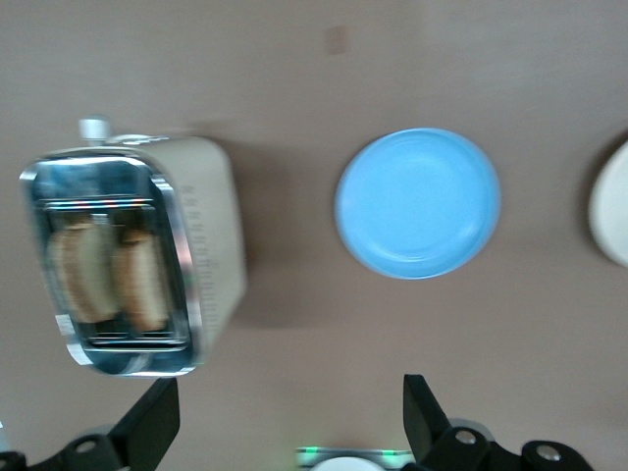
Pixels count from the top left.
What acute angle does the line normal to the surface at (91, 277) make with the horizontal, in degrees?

3 degrees

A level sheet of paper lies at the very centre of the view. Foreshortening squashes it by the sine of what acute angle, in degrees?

71 degrees

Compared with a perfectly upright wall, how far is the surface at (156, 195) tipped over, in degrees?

82 degrees

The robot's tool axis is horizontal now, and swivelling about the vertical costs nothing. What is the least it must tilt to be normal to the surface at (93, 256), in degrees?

2 degrees

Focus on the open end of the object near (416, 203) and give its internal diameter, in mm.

189 mm

